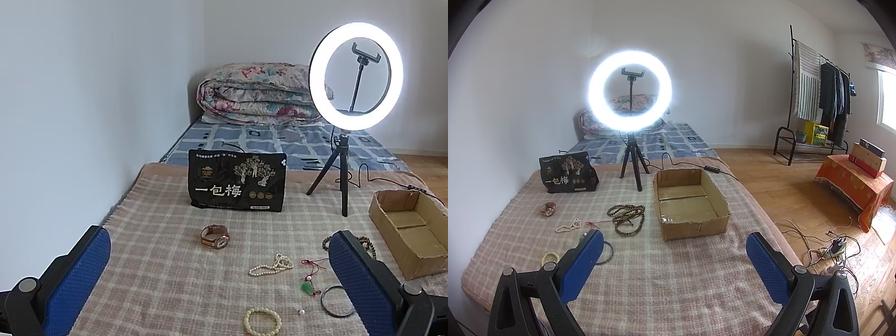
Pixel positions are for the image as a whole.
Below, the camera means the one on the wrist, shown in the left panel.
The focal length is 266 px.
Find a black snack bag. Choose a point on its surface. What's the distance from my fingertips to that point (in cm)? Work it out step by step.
Where the fingertips would meet: at (215, 224), depth ≈ 13.1 cm
Black snack bag: at (237, 187), depth ≈ 64.0 cm
Forward = object depth - fingertip depth = 64.0 - 13.1 = 50.9 cm
Right of the fingertips ≈ 5.2 cm
Down from the fingertips ≈ 4.4 cm
Straight-line distance = √(forward² + right² + down²) = √(50.9² + 5.2² + 4.4²) = 51.4 cm
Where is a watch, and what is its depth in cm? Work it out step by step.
Location: (215, 236)
Edges: (200, 237), (230, 237)
Span in pixels = 230 - 200 = 30 px
Real span ≈ 6.2 cm
Depth = focal length × real span / span in pixels = 266 × 6.2 / 30 = 55.0 cm
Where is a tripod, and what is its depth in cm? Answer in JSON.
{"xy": [344, 165], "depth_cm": 62.0}
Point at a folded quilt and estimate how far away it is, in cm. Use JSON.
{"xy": [254, 94], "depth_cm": 138.3}
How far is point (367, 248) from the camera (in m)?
0.472
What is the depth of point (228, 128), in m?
1.381
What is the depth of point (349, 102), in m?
1.779
